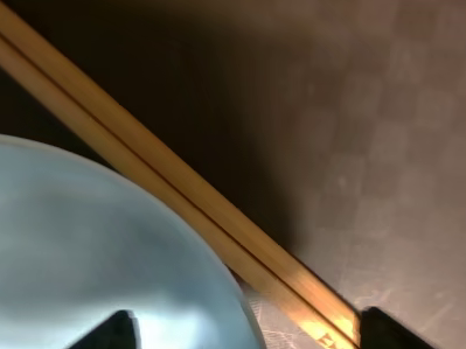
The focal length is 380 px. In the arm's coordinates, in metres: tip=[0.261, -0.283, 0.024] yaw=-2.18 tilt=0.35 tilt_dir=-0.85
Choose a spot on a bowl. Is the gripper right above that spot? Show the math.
Bowl: pixel (23, 244)
Spot straight below the gripper: (237, 316)
Gap right in the image ≈ -0.062 m
Gap up in the image ≈ 0.017 m
Image right, in the arm's axes = (cos(yaw), sin(yaw)) = (cos(-2.18), sin(-2.18)) = (-0.572, -0.820)
Image up, in the arm's axes = (-sin(yaw), cos(yaw)) = (0.820, -0.572)
Move = gap right × image right + gap up × image up = -0.062 × (-0.572, -0.820) + 0.017 × (0.820, -0.572) = (0.049, 0.041) m
New position = tip + move = (0.261, -0.283) + (0.049, 0.041) = (0.310, -0.242) m
Distance to move = √(0.049² + 0.041²) = 0.064 m
Lined up (within 0.02 m)? 0.064 ≥ 0.02, so no
